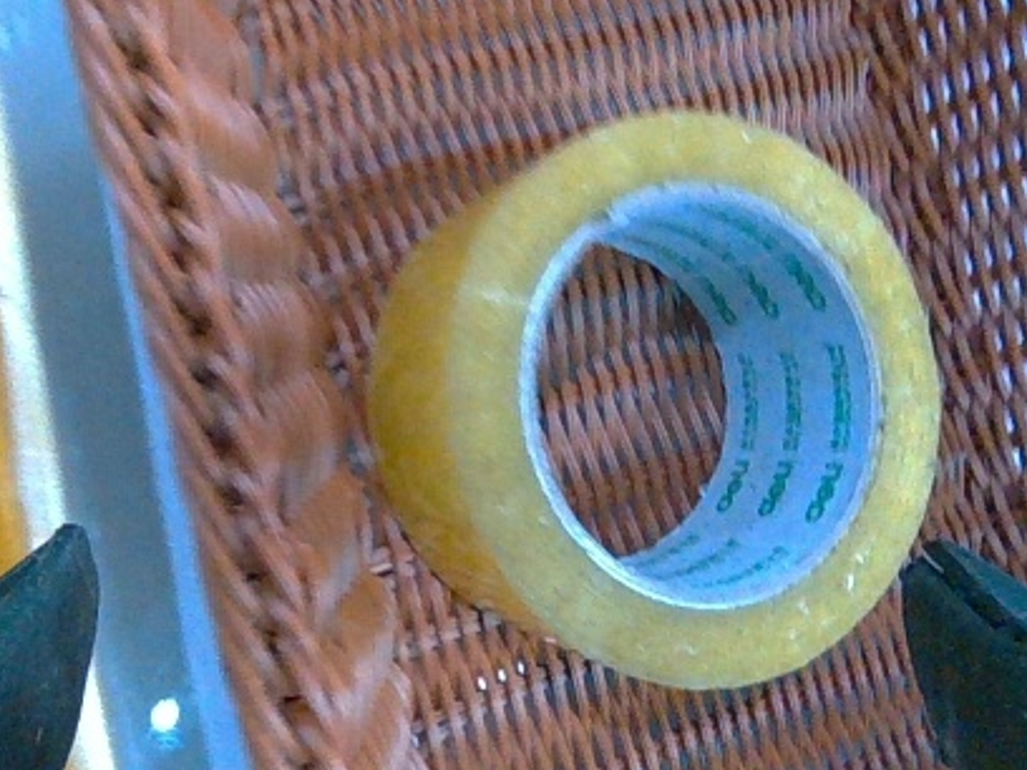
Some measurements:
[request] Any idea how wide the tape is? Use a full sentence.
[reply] The tape has a width of 11.5 centimetres.
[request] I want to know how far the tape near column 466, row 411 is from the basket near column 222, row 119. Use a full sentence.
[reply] The vector from the tape to the basket has a length of 7.5 centimetres.
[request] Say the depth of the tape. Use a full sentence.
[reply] The camera is separated from the tape by 17.8 centimetres.
